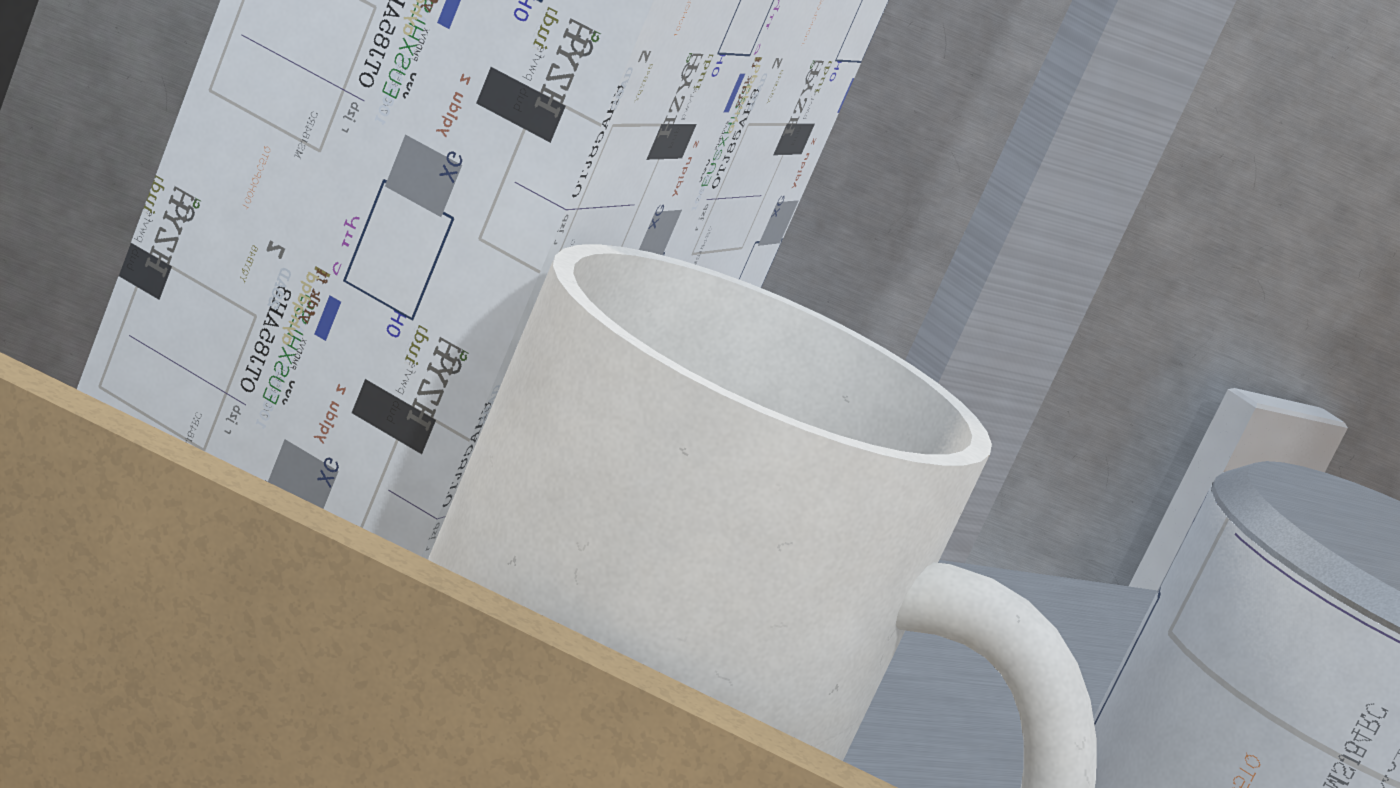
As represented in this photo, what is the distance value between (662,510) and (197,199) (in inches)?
4.40

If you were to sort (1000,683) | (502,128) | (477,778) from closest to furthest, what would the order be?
(477,778) → (502,128) → (1000,683)

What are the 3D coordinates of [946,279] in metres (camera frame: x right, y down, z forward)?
(0.178, -0.083, 1.863)

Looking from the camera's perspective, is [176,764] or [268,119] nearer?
[176,764]

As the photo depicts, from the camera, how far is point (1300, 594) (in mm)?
393

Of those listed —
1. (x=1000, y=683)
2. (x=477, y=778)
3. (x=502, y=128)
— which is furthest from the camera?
(x=1000, y=683)

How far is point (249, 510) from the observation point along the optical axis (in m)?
0.334

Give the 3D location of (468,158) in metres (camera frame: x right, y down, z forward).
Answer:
(-0.035, -0.035, 0.386)

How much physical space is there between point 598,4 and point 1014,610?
0.350ft

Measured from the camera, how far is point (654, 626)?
0.340 m

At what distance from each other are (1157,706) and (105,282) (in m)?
2.384

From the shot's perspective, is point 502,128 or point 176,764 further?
point 502,128

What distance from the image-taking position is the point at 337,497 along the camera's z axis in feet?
1.316

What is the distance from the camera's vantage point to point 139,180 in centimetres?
265.6

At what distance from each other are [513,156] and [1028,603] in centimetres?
10.1

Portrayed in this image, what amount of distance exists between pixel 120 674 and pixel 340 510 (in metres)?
0.065

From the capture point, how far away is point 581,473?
341 mm

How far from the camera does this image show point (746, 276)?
464 mm

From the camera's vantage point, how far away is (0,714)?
13.67 inches

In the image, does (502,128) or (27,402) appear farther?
(502,128)

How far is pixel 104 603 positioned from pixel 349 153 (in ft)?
0.287

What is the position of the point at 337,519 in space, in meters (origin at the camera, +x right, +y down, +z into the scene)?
(-0.048, 0.017, 0.339)

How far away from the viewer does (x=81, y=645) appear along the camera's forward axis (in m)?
0.343
